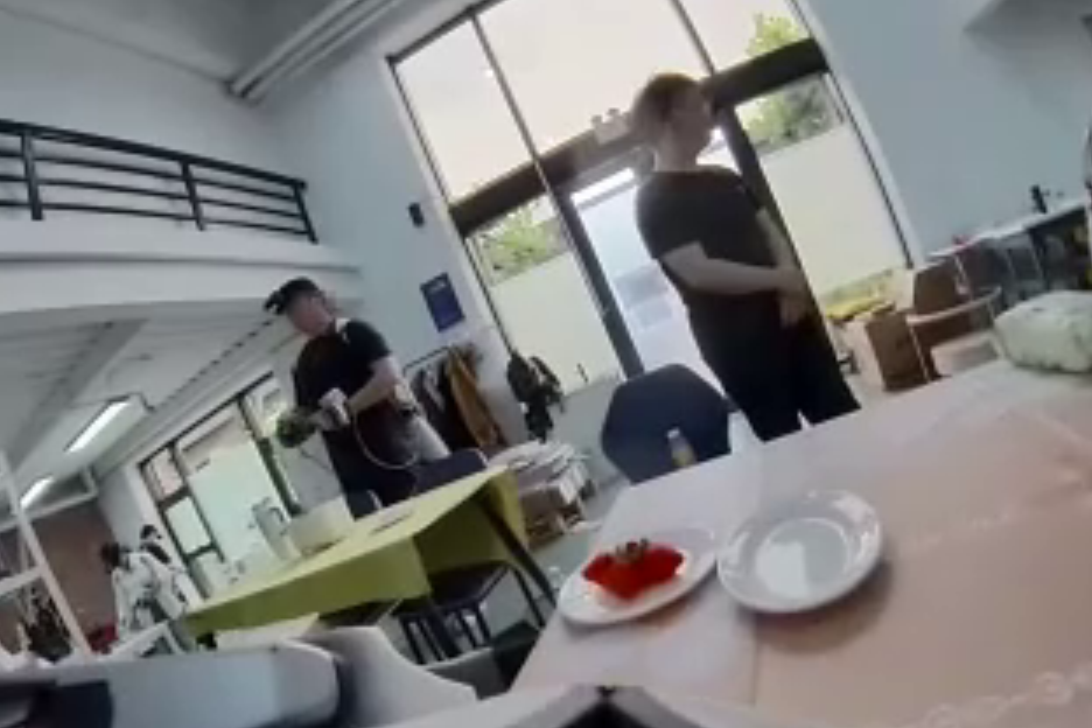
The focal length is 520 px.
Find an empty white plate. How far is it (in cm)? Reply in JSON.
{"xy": [803, 551], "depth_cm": 37.5}
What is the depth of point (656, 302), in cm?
429.1
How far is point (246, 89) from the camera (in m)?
3.802
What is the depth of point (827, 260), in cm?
412.4
